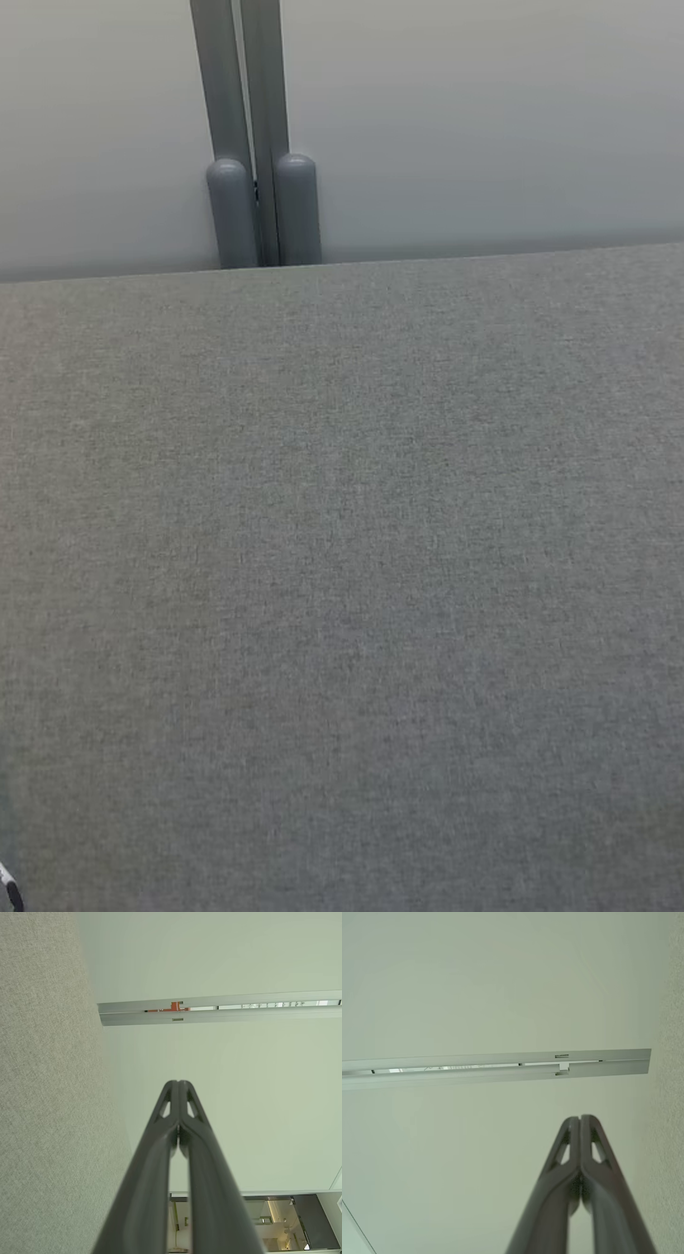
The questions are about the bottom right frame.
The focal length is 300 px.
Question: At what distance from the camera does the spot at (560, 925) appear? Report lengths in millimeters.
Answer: Approximately 541 millimeters.

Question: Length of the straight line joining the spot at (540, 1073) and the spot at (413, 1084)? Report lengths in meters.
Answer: Approximately 0.283 meters.

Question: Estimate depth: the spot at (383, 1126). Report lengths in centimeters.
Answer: Approximately 77.9 centimeters.

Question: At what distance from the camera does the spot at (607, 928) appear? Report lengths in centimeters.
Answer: Approximately 53.3 centimeters.

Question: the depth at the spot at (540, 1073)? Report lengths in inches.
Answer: Approximately 26.7 inches.

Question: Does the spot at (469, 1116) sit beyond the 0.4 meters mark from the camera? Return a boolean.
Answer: True

